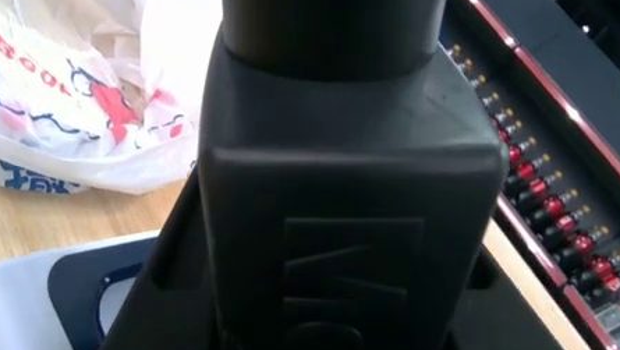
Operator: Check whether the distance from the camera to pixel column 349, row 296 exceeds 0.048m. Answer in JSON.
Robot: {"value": true}
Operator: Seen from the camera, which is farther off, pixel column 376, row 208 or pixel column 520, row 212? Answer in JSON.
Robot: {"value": "pixel column 520, row 212"}
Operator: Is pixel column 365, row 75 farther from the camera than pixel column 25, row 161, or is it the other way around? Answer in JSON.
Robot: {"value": "pixel column 25, row 161"}
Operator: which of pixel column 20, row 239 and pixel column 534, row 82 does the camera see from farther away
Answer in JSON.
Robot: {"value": "pixel column 534, row 82"}
